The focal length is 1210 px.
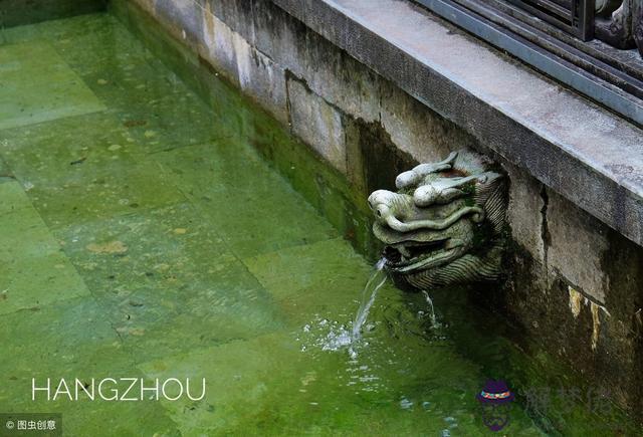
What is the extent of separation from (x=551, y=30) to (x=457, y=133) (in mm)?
631

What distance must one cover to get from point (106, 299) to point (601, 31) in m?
2.72

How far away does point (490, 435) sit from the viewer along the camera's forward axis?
4.93 m

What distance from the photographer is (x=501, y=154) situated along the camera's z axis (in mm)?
4816

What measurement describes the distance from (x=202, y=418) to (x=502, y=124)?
1753 mm

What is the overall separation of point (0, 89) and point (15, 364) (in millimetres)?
3549

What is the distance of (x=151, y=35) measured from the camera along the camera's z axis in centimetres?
928

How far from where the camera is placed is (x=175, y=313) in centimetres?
586

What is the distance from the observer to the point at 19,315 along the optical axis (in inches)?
231

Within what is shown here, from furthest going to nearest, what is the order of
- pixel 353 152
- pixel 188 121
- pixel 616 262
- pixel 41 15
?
pixel 41 15 → pixel 188 121 → pixel 353 152 → pixel 616 262

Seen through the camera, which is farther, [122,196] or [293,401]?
[122,196]

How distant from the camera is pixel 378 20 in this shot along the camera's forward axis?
229 inches

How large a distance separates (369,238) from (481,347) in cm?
116

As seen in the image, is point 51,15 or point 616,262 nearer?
point 616,262

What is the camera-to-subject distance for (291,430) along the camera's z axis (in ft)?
16.5

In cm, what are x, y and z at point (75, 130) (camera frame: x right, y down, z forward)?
(-160, -57, 787)

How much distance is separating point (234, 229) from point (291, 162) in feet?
2.53

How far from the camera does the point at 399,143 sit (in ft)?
19.5

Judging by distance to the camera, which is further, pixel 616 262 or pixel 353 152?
pixel 353 152

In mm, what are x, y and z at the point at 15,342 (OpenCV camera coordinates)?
(-1432, 578, 5668)

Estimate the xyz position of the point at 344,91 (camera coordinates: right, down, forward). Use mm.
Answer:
(120, -669, 6402)

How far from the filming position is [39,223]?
6727 millimetres

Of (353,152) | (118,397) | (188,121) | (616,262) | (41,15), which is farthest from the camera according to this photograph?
(41,15)
